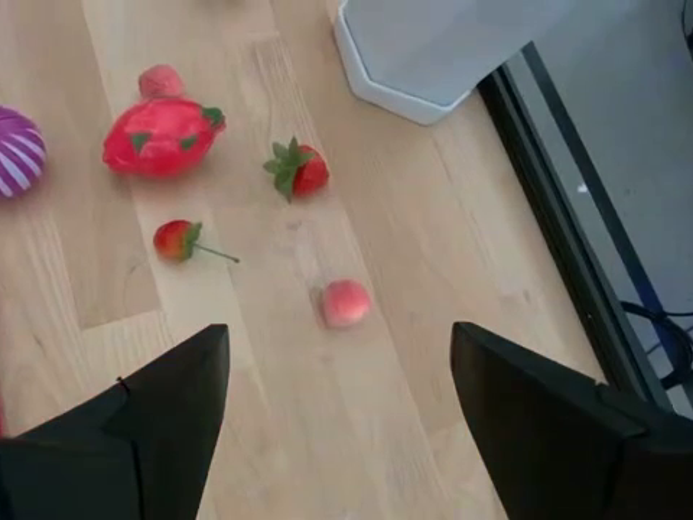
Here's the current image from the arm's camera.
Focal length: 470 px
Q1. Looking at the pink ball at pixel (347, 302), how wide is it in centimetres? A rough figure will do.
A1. Around 3cm, I'd say.

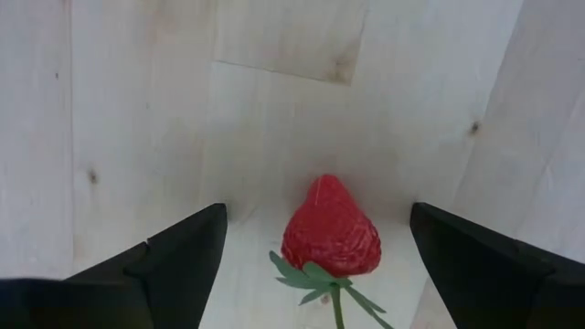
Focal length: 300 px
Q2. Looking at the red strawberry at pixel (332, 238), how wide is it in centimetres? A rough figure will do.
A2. Around 3cm, I'd say.

